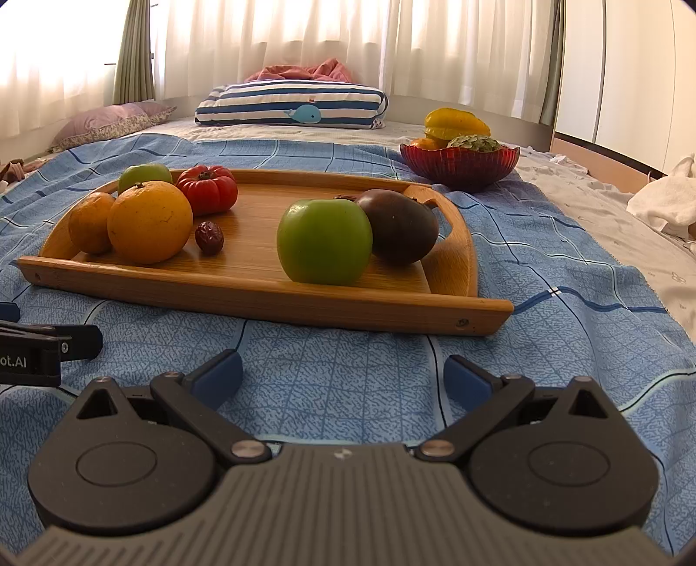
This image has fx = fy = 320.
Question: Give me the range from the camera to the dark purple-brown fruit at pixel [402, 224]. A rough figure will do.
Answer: 21 centimeters

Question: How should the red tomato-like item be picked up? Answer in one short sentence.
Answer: Grip it gently around its sides so it doesn't get squashed or bruised.

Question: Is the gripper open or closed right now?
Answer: It is open.

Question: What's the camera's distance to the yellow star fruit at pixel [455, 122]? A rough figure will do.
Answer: 50 centimeters

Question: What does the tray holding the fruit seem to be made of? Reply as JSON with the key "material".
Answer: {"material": "wood"}

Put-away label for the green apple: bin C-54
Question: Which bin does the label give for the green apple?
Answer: Bin C-54

